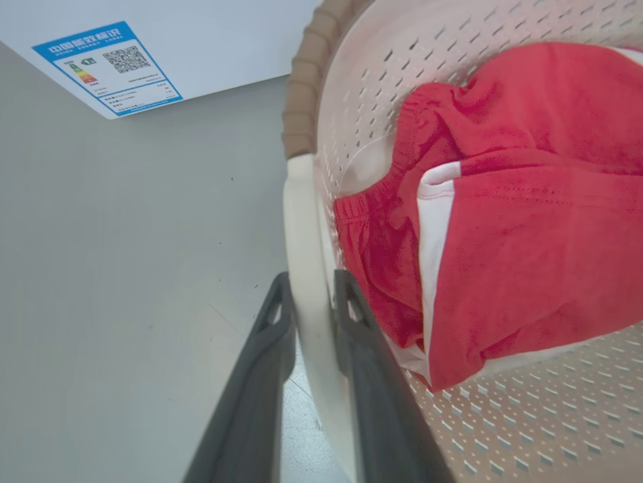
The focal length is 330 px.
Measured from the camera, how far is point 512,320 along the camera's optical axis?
180 millimetres

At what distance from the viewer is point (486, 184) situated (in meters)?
0.16

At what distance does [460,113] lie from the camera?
180 millimetres

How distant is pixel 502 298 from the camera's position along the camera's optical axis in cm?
17.9

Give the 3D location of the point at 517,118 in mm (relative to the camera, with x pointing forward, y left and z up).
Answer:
(175, -107, 67)

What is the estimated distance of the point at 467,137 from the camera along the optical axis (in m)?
0.18

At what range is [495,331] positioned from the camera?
18.4cm

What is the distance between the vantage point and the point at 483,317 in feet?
0.60

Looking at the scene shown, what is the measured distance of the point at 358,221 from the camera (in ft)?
0.67

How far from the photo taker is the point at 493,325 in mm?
182
